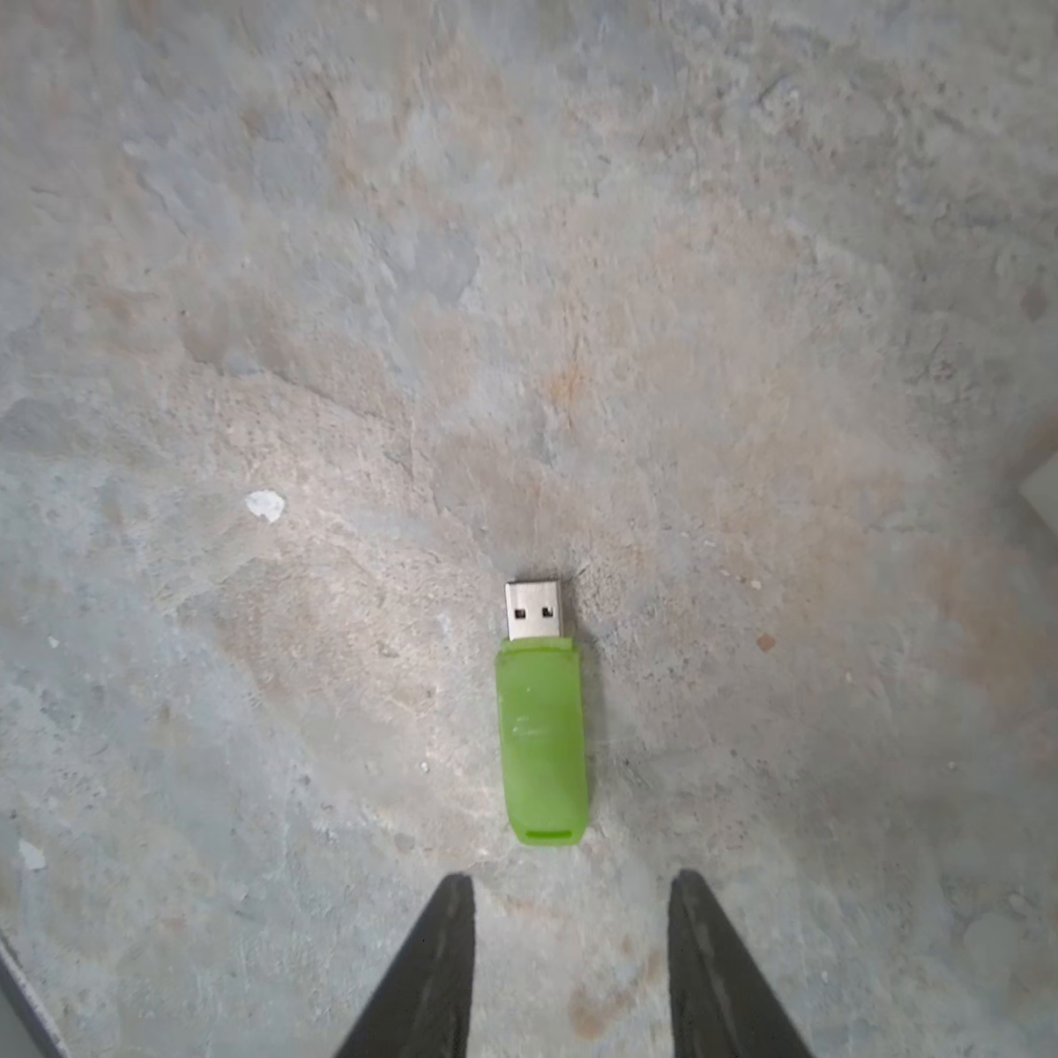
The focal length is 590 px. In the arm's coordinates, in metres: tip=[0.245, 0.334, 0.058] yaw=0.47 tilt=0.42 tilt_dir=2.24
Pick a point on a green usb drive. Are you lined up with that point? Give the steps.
Green usb drive: pixel (539, 670)
Where the gripper would land: (589, 797)
Gap right in the image ~ -0.011 m
Gap up in the image ~ 0.026 m
Image right, in the arm's axes = (cos(yaw), sin(yaw)) = (cos(0.47), sin(0.47)) = (0.892, 0.453)
Image up, in the arm's axes = (-sin(yaw), cos(yaw)) = (-0.453, 0.892)
Move = gap right * image right + gap up * image up = -0.011 * (0.892, 0.453) + 0.026 * (-0.453, 0.892) = (-0.022, 0.018) m
Target = tip + move = (0.245, 0.334) + (-0.022, 0.018) = (0.223, 0.352) m
Distance to move = sqrt((-0.022)**2 + 0.018**2) = 0.028 m
Lined up (within 0.02 m)? 0.028 >= 0.02, so no
